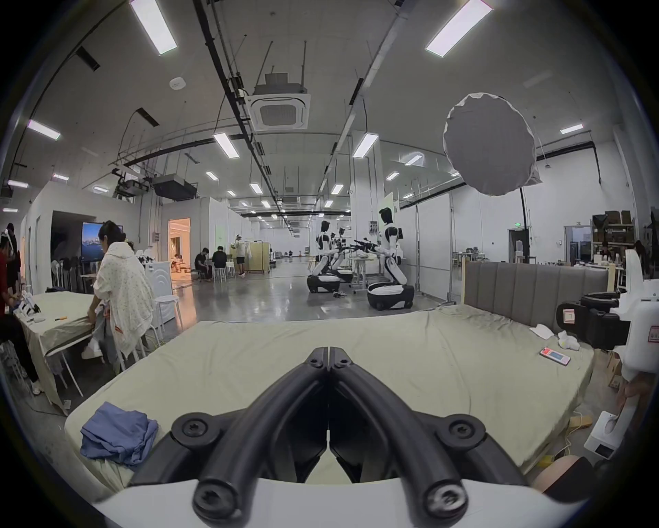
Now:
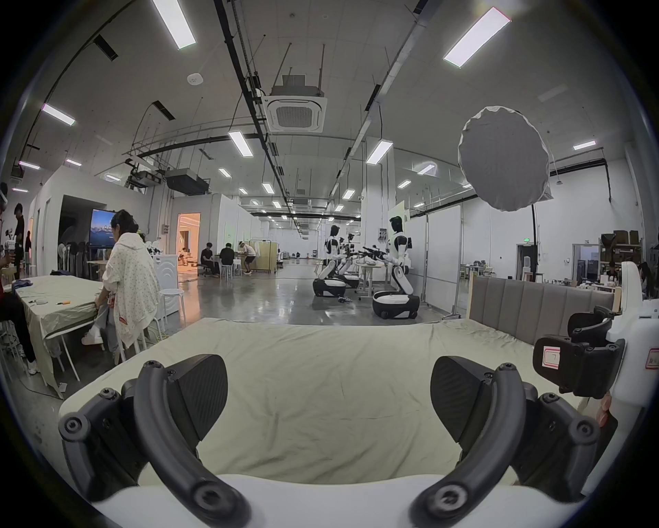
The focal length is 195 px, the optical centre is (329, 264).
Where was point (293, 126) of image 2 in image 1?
[278, 124]
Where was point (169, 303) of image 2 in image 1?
[165, 310]
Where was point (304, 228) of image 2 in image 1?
[295, 225]
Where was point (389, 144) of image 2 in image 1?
[375, 137]
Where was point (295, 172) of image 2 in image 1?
[282, 170]
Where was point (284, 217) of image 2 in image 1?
[274, 216]
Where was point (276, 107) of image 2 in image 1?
[259, 107]
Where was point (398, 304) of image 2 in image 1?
[393, 295]
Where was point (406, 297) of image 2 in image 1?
[400, 287]
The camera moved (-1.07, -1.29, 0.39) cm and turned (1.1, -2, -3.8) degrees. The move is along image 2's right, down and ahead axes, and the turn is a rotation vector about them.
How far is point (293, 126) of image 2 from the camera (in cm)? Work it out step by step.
In image 1: (278, 124)
Lens distortion: too large to triangulate
Depth by eye ≈ 301.7 cm
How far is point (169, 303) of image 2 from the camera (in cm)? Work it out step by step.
In image 1: (165, 310)
Lens distortion: too large to triangulate
Depth by eye ≈ 207.5 cm
